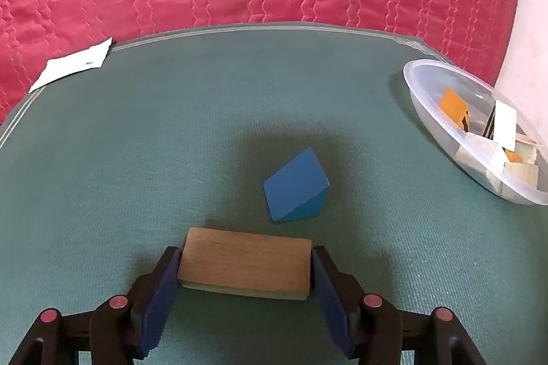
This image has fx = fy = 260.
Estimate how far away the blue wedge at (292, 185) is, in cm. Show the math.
True size ≈ 3.3 cm
Edges: (282, 167), (309, 217)
Apparent size = √((309 - 282)² + (217 - 167)²) = 57 px
Distance from the camera = focal length · true size / apparent size = 260 · 3.3 / 57 = 15.1 cm
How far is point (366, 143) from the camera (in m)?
0.184
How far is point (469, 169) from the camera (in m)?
0.153
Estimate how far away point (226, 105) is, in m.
0.217
